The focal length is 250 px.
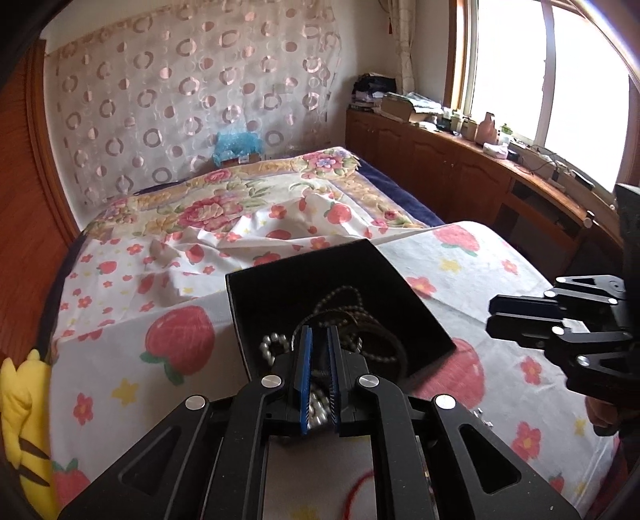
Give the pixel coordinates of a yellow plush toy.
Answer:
[24,419]

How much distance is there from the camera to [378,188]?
3.449 ft

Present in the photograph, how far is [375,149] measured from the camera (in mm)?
1723

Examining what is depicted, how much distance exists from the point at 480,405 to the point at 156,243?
91.7 centimetres

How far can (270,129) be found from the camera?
167.8 cm

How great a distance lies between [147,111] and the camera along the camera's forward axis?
111.2 cm

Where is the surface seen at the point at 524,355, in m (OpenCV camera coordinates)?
(0.219, 0.088, 0.184)

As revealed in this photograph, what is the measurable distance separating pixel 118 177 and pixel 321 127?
169.6 centimetres

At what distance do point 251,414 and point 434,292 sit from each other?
0.779 ft

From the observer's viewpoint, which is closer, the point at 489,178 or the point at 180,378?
the point at 180,378

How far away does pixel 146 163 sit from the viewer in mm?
1357

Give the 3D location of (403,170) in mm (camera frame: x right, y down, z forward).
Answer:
(583, -714, 1550)

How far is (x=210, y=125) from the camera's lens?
1459 millimetres

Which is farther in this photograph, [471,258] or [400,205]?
[400,205]

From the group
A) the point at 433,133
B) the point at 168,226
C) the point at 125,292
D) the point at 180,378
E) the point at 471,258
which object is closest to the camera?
the point at 180,378

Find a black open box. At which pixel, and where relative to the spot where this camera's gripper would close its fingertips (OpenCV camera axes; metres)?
(320, 272), offset (0.001, -0.034, 0.081)

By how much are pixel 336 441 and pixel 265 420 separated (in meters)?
0.113

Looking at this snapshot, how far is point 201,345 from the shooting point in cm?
19.5

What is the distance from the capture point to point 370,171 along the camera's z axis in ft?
3.805

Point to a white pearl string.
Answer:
[274, 346]
